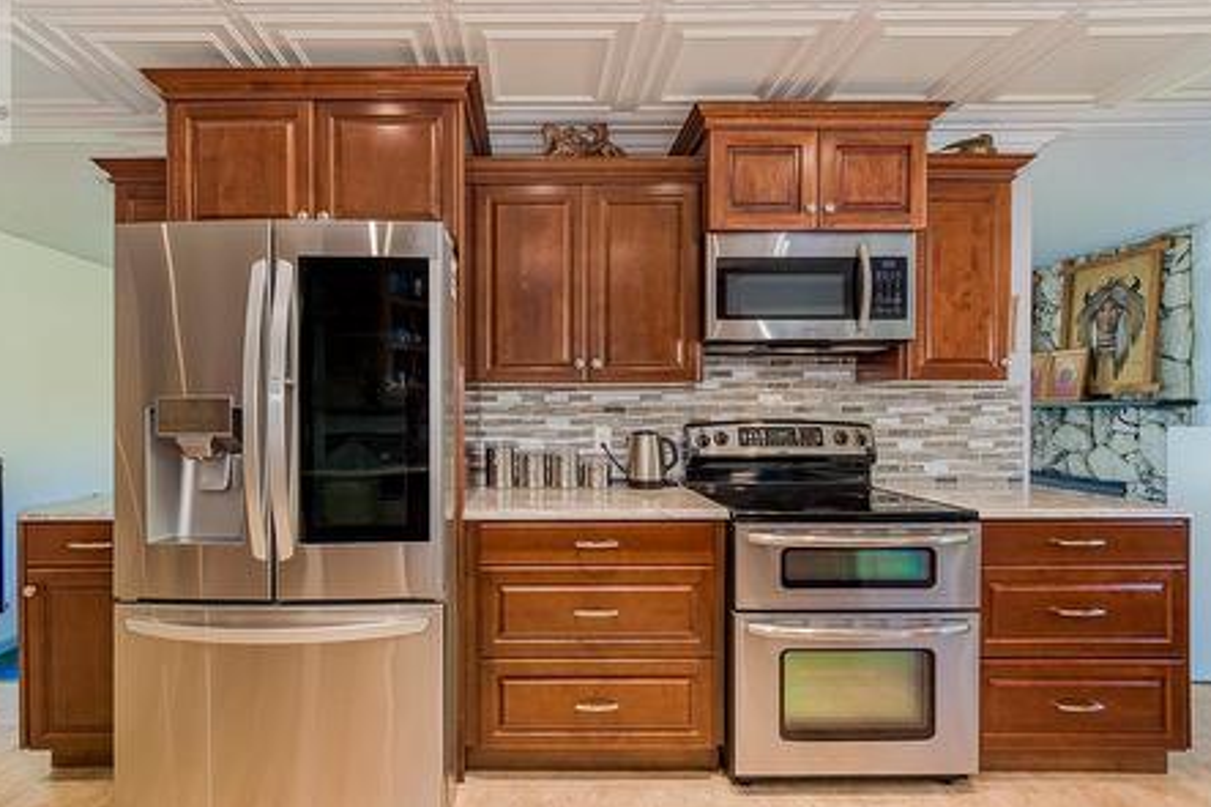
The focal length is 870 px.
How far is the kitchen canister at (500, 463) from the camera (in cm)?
331.2
